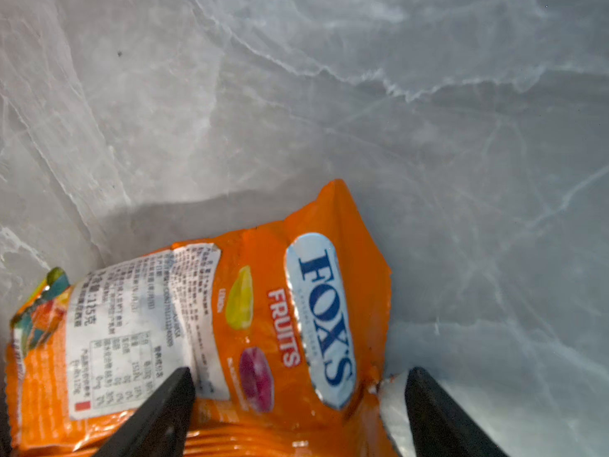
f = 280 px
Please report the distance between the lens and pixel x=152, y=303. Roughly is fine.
3 inches
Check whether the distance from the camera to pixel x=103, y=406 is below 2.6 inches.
no
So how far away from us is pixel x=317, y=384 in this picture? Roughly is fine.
3 inches
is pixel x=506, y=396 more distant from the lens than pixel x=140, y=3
no
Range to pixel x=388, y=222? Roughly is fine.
4 inches
